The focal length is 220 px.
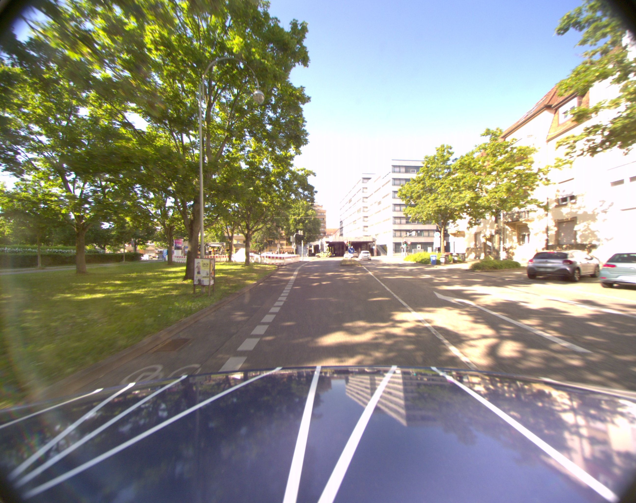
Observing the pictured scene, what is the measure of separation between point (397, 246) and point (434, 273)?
5215 centimetres

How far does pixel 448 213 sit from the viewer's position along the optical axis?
82.0ft

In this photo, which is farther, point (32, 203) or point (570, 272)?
point (32, 203)

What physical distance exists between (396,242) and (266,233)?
38940mm

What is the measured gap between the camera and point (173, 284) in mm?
10241

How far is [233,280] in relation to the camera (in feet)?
39.6

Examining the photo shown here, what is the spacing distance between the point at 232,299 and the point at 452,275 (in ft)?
43.9

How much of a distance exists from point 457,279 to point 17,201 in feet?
86.2

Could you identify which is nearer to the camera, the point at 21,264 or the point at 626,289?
the point at 626,289

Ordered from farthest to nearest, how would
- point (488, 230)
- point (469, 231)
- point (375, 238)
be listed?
point (375, 238) → point (469, 231) → point (488, 230)

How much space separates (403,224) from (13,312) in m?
68.8

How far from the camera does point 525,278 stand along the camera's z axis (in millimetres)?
12609

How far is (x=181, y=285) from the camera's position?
1027 cm

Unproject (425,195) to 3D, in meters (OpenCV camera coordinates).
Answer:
(13.68, -7.55, 28.80)

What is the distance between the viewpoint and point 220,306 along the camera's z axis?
21.8 feet

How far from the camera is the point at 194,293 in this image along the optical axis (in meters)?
8.63

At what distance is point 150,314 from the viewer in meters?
5.63

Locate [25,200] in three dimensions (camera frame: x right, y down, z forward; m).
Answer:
(-17.95, -3.28, 13.64)

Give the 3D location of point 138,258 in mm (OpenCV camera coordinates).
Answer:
(-30705, 810, 37920)

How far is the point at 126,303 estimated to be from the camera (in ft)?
23.3

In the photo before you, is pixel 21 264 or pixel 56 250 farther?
pixel 56 250

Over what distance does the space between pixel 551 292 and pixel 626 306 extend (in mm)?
2353

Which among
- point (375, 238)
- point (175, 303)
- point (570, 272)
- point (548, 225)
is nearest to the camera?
point (175, 303)
